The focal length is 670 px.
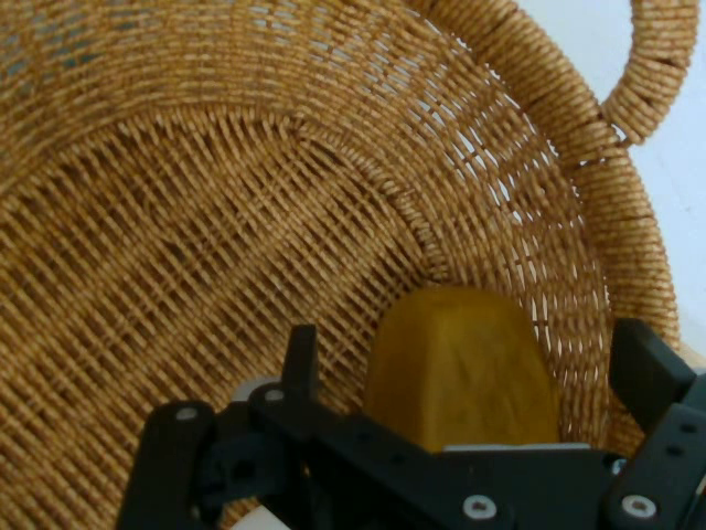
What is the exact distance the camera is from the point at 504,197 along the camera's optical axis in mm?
252

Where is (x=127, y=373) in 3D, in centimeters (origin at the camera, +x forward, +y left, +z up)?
(23.2, 7.8, -3.8)

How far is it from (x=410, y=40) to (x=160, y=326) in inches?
5.36

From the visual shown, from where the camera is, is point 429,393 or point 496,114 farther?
point 496,114

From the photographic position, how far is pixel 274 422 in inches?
5.03

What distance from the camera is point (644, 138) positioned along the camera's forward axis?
206mm

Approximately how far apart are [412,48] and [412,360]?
115 mm

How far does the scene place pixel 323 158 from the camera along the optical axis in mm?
262

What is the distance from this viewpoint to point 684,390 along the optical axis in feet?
0.477

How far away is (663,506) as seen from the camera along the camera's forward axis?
9.4cm

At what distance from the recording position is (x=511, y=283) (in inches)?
10.07

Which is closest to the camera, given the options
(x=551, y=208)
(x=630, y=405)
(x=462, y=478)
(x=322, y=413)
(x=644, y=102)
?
(x=462, y=478)

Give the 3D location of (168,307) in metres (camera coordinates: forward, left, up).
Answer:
(0.241, 0.067, -0.016)

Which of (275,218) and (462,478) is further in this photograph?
(275,218)

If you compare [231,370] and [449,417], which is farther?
[231,370]

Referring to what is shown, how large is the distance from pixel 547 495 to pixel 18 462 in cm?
18.4

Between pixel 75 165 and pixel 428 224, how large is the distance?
0.134 meters

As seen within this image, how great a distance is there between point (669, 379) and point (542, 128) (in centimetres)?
10.4

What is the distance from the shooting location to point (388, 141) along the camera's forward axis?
0.878 ft

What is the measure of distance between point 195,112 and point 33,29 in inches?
2.35

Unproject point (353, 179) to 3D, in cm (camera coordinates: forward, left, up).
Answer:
(26.5, 0.0, 3.4)

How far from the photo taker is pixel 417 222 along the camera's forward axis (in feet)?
0.867

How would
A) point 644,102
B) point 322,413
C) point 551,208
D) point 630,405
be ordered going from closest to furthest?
point 322,413, point 630,405, point 644,102, point 551,208
